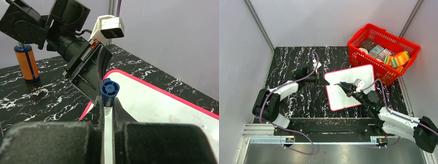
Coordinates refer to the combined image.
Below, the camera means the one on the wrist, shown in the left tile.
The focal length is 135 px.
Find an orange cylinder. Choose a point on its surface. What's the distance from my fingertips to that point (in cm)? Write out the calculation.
Where the fingertips would meet: pixel (109, 100), depth: about 14.9 cm
Orange cylinder: pixel (27, 63), depth: about 48.3 cm
Ahead = object depth - fingertip depth = 48.3 - 14.9 = 33.4 cm
Right of the fingertips: about -30.3 cm
Down from the fingertips: about -9.4 cm
Total distance = sqrt(ahead^2 + right^2 + down^2) = sqrt(33.4^2 + (-30.3)^2 + (-9.4)^2) = 46.1 cm
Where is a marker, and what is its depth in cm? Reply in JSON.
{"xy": [110, 90], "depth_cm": 8.7}
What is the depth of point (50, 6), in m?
0.617
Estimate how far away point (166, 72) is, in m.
0.704
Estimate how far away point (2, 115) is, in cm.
39.8
